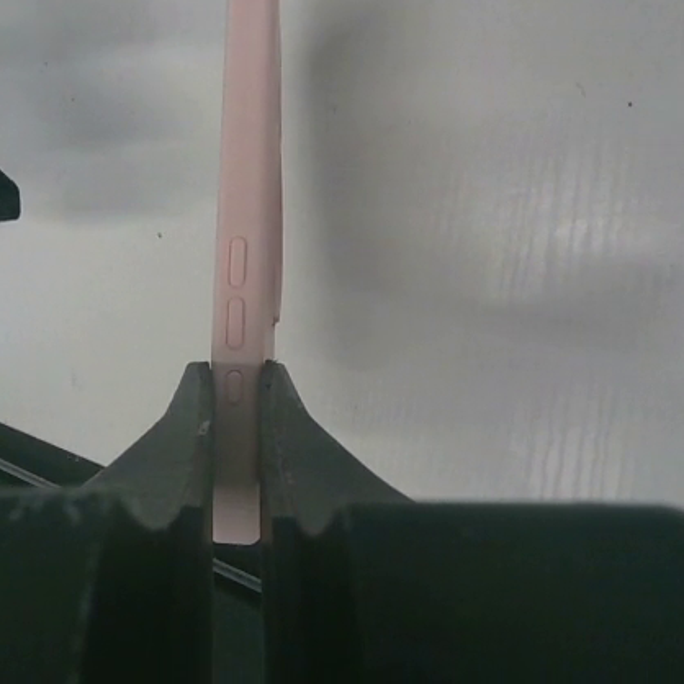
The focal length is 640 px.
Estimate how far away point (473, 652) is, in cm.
2.9
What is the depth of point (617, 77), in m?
0.20
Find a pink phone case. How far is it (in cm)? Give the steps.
Location: (247, 295)
Endpoints: (219, 223), (281, 226)
Apparent size = sqrt((281 - 219)^2 + (226 - 223)^2) = 62 px
True size: about 1.4 cm
Distance = focal length * true size / apparent size = 640 * 1.4 / 62 = 14.5 cm
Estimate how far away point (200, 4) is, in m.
0.29
